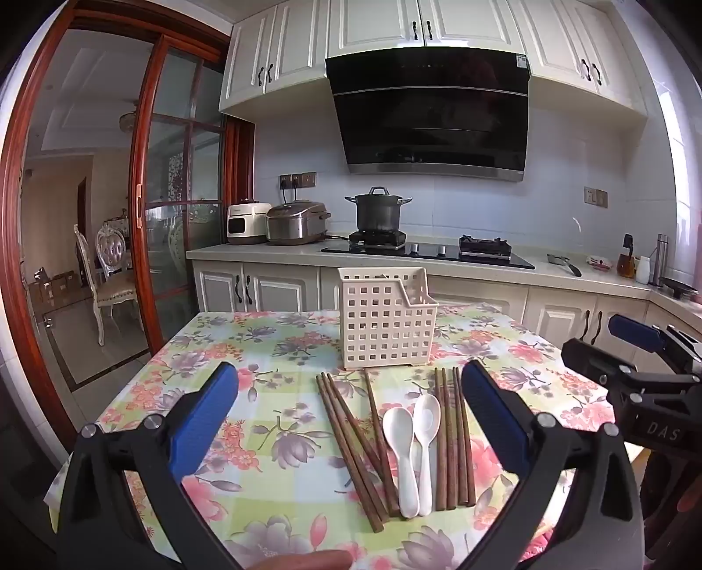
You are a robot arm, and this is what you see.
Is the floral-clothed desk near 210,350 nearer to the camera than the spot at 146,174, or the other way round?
The floral-clothed desk near 210,350
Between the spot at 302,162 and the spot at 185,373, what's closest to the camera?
The spot at 185,373
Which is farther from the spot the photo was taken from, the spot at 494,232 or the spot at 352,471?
The spot at 494,232
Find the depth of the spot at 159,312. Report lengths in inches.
48.8 inches
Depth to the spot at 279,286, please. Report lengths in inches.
42.6 inches
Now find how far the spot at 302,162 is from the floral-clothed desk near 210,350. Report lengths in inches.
54.3 inches
